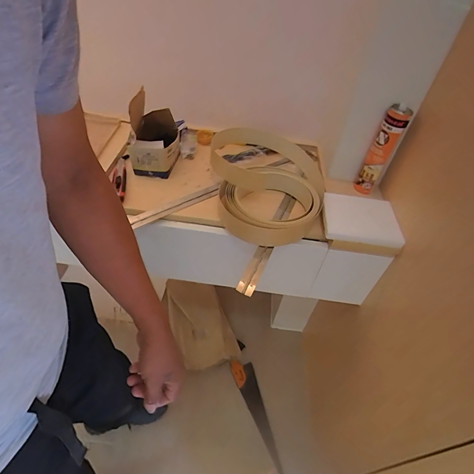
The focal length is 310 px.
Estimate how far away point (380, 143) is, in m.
0.681
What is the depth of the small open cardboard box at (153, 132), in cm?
75.1
